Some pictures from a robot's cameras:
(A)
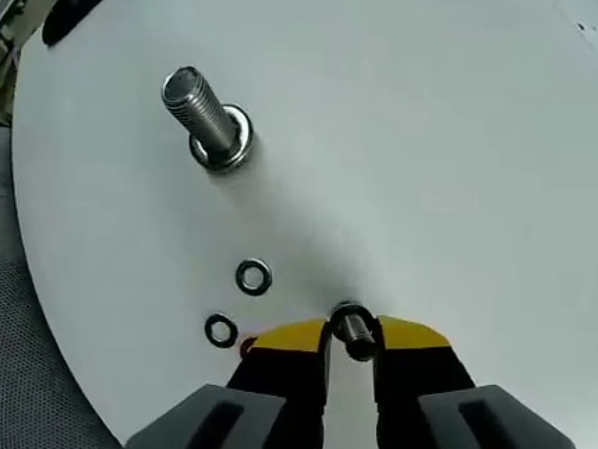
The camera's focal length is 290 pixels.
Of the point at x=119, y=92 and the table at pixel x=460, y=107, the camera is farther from the point at x=119, y=92.
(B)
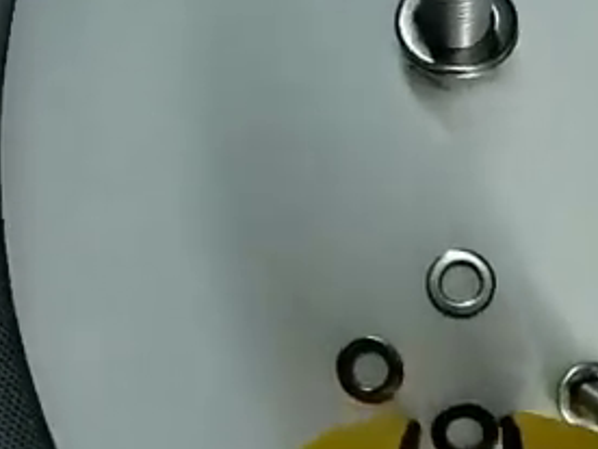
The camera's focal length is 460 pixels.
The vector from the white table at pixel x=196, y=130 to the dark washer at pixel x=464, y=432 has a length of 13.0 cm.
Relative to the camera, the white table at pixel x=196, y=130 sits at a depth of 15.8 cm.
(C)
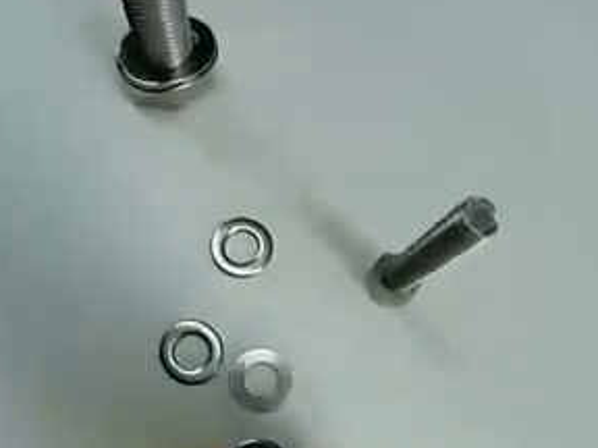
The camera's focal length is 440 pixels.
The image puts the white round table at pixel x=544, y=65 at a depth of 18.8 cm.
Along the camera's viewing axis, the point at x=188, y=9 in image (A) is 18.7 cm out.
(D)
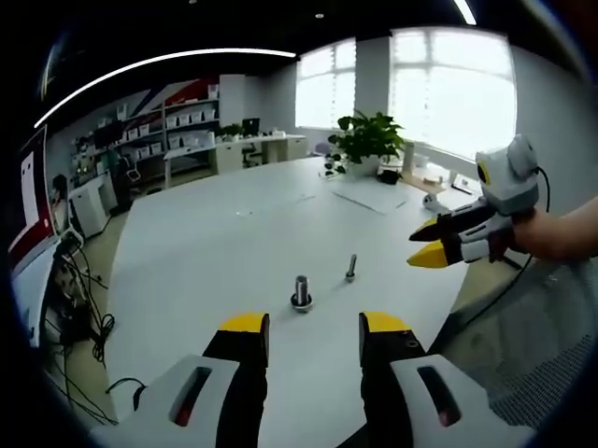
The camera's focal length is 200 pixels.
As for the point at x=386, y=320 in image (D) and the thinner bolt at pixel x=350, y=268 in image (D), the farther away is the thinner bolt at pixel x=350, y=268 in image (D).
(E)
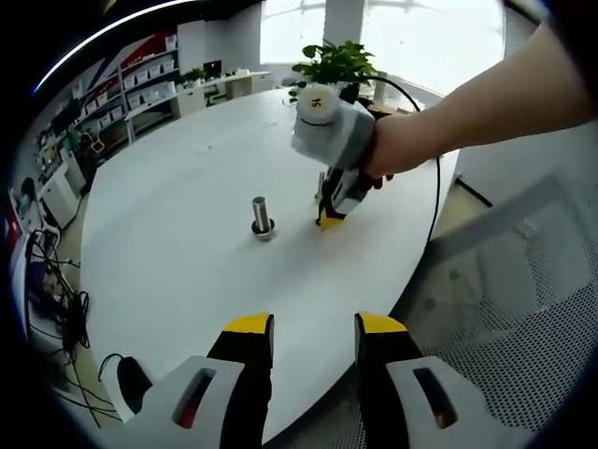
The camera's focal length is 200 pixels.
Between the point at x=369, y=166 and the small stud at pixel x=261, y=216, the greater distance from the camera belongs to the small stud at pixel x=261, y=216.
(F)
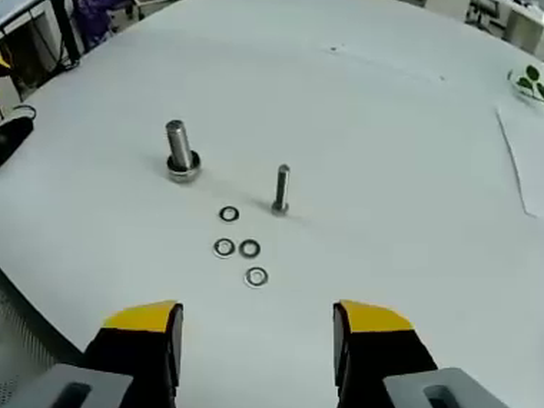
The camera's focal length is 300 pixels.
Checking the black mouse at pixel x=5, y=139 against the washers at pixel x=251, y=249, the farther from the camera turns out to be the black mouse.
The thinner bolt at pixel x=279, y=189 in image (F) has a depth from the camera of 26.5 cm.
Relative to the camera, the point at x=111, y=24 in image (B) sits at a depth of 18.7 cm.
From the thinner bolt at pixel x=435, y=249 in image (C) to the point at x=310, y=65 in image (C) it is 9.9 cm.
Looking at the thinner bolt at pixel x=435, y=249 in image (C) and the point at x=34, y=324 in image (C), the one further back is the point at x=34, y=324 in image (C).
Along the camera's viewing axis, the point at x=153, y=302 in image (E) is 20.6 cm out.
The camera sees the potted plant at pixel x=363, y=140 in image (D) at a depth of 91.2 cm.
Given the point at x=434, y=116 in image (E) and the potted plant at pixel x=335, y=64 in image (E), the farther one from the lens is the potted plant at pixel x=335, y=64 in image (E).
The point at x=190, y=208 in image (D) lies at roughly 64.6 cm from the camera.
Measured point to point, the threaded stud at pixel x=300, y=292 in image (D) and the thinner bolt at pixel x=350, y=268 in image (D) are 11.8 cm apart.
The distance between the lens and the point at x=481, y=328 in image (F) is 22.1 cm.
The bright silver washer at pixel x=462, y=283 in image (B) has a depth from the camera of 12.2 cm.
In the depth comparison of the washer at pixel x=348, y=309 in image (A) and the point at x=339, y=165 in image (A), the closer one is the washer at pixel x=348, y=309 in image (A).
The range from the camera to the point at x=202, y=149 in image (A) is 15.0 cm.
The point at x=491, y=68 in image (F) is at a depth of 55.4 cm.
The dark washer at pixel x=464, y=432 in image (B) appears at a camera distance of 11.5 cm.
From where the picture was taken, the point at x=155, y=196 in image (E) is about 35.0 cm away.
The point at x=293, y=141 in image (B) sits 14.5 cm from the camera.
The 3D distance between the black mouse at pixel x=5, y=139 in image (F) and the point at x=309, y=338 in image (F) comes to 48.7 cm.
